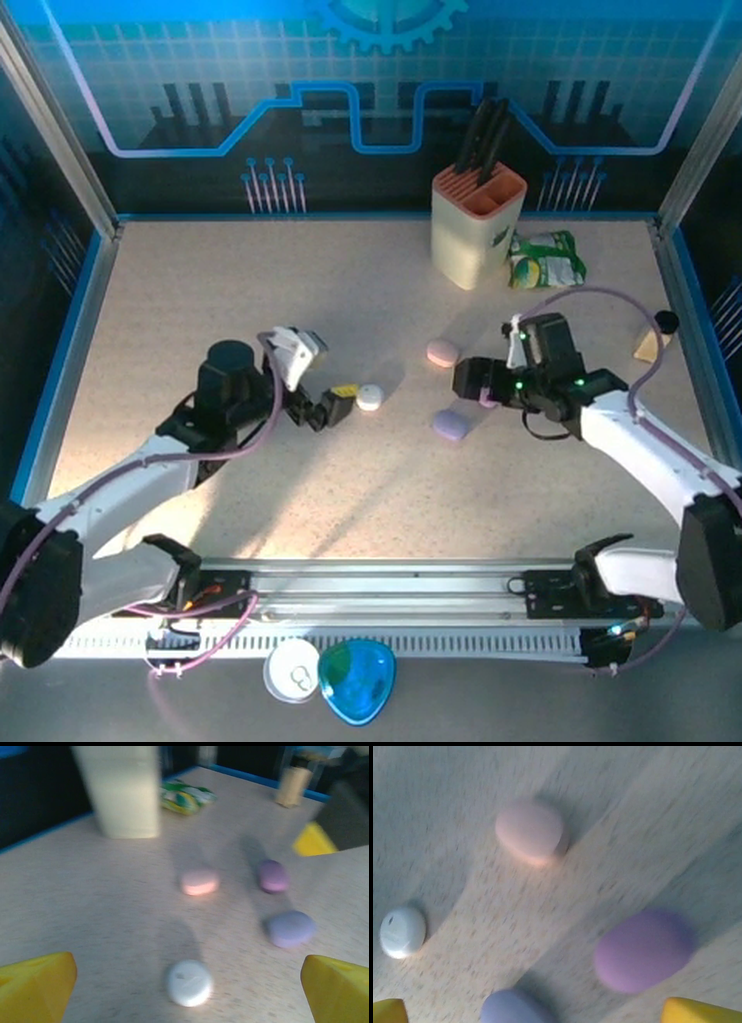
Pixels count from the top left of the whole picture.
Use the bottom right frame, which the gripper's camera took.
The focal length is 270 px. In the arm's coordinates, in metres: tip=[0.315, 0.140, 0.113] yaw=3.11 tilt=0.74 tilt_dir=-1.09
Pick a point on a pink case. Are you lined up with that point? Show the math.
Pink case: at (530, 831)
Going straight down, the gripper lands at: (595, 985)
Offset right in the picture ≈ -0.035 m
Offset up in the picture ≈ 0.110 m
Picture right, in the arm's axes = (cos(yaw), sin(yaw)) = (cos(3.11), sin(3.11)) = (-1.000, 0.032)
Picture up, in the arm's axes = (-sin(yaw), cos(yaw)) = (-0.032, -1.000)
Move = offset right × picture right + offset up × picture up = -0.035 × (-1.000, 0.032) + 0.110 × (-0.032, -1.000) = (0.031, -0.111) m
New position = tip + move = (0.315, 0.140) + (0.031, -0.111) = (0.346, 0.029) m
Distance to move = √(0.031² + (-0.111)²) = 0.115 m
Lined up (within 0.02 m)? 0.115 ≥ 0.02, so no
